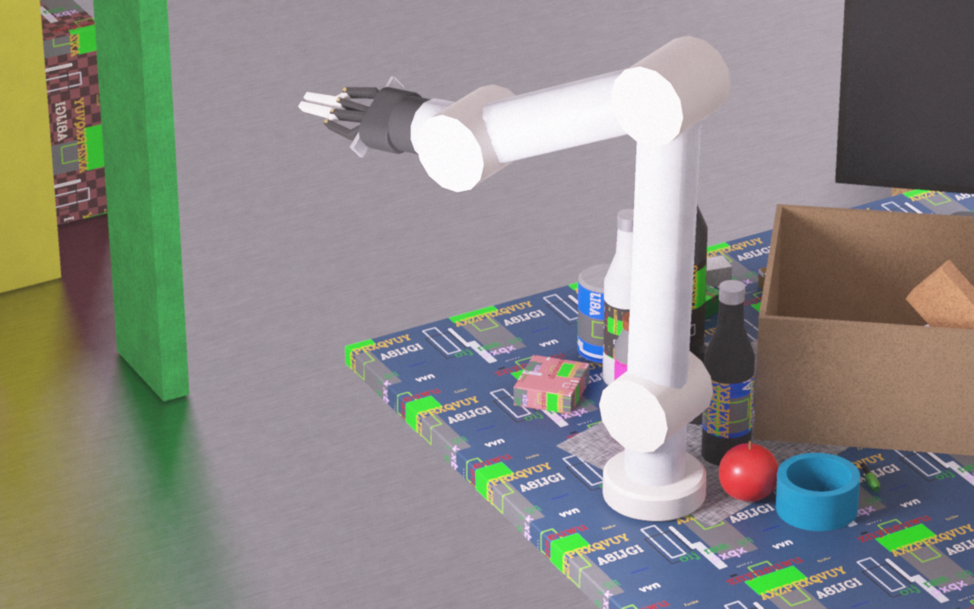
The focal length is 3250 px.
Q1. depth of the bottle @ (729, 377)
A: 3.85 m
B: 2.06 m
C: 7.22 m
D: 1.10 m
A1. A

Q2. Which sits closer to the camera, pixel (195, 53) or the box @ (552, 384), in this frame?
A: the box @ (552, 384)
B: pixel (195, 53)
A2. A

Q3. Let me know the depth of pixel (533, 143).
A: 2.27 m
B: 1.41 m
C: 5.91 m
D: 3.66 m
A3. D

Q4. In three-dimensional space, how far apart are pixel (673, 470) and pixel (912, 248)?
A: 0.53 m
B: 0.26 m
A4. A

